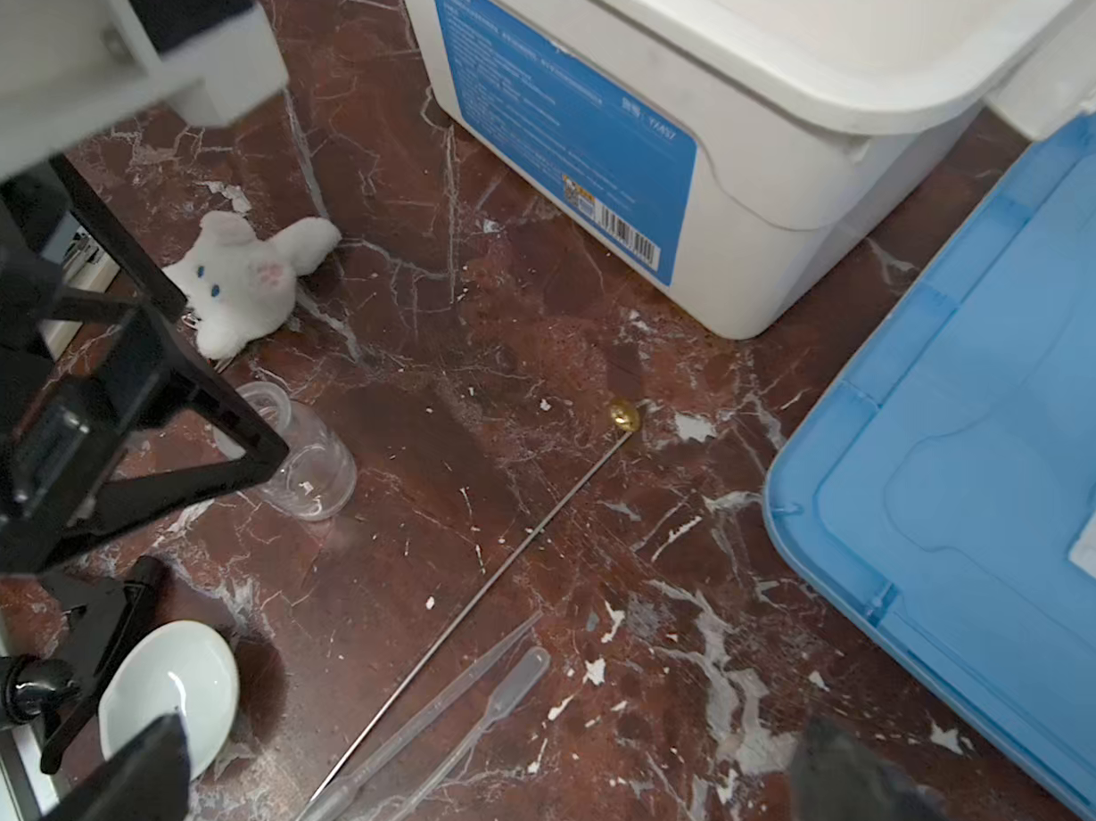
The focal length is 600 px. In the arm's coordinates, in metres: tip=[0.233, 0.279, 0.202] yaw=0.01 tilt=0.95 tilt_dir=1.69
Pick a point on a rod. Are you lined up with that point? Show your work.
Rod: pixel (488, 584)
Spot straight below the gripper: (542, 732)
Offset right in the image ≈ -0.023 m
Offset up in the image ≈ 0.060 m
Image right, in the arm's axes = (cos(yaw), sin(yaw)) = (cos(0.01), sin(0.01)) = (1.000, 0.010)
Image up, in the arm's axes = (-sin(yaw), cos(yaw)) = (-0.010, 1.000)
Move = offset right × image right + offset up × image up = -0.023 × (1.000, 0.010) + 0.060 × (-0.010, 1.000) = (-0.024, 0.060) m
New position = tip + move = (0.233, 0.279) + (-0.024, 0.060) = (0.209, 0.339) m
Distance to move = √((-0.024)² + 0.060²) = 0.065 m
Lined up (within 0.02 m)? 0.065 ≥ 0.02, so no
